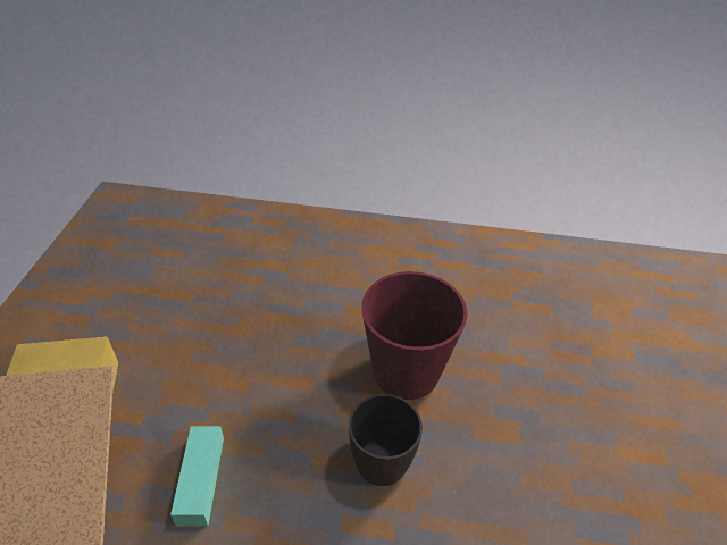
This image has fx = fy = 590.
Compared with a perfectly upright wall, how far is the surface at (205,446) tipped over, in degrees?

~90°

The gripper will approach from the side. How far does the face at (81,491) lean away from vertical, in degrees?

~71°

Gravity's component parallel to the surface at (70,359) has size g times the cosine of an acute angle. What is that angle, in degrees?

~90°

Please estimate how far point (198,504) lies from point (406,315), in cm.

~24.2cm

